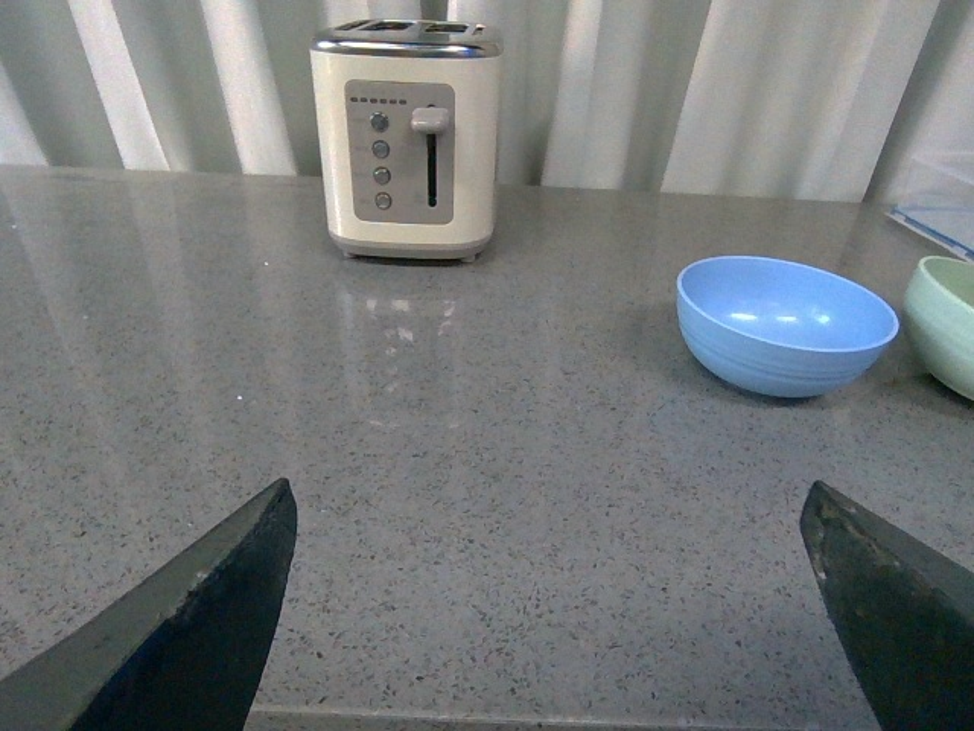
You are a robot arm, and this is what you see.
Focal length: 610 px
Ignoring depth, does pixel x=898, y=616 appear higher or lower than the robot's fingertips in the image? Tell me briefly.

In the image, pixel x=898, y=616 appears lower than the robot's fingertips.

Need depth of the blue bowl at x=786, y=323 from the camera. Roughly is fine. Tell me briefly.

Depth: 17 inches.

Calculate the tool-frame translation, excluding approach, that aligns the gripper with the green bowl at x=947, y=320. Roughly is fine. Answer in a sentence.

Go 11 inches to the right and 3 inches down.

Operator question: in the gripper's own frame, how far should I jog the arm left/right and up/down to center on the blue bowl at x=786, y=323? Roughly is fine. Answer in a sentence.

The sideways and vertical offset from the gripper's axis to the blue bowl at x=786, y=323 is 8 inches to the right and 5 inches down.

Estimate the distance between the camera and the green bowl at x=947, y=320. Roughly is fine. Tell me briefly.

14 inches or so.

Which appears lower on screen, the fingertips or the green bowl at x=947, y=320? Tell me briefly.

The fingertips are lower in the photo.

